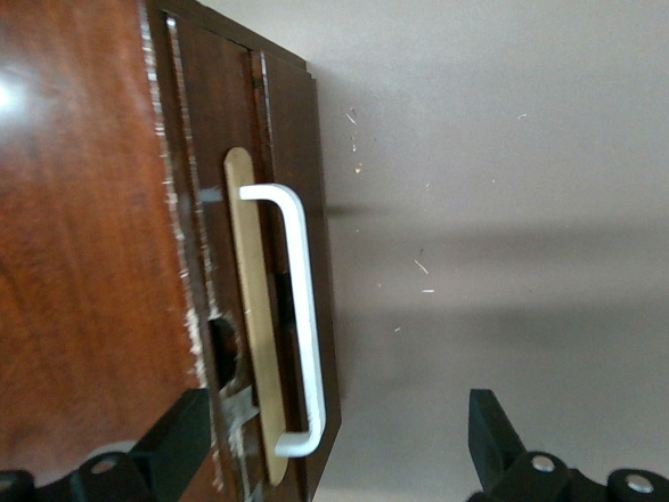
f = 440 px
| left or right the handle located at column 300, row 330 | Left |
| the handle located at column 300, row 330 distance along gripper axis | 8 cm |
